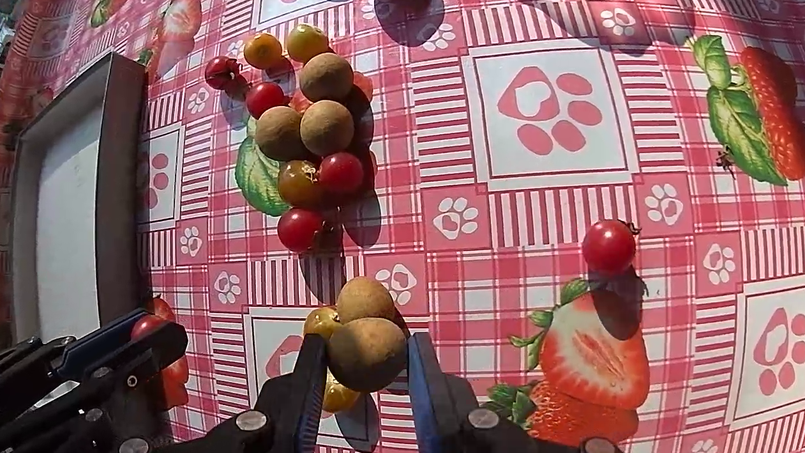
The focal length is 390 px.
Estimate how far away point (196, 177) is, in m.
0.219
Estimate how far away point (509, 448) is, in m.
0.067
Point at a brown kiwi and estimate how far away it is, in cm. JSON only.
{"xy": [365, 349], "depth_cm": 11.4}
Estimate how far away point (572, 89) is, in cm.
14.8
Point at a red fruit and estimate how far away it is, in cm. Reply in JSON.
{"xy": [592, 358], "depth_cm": 14.1}
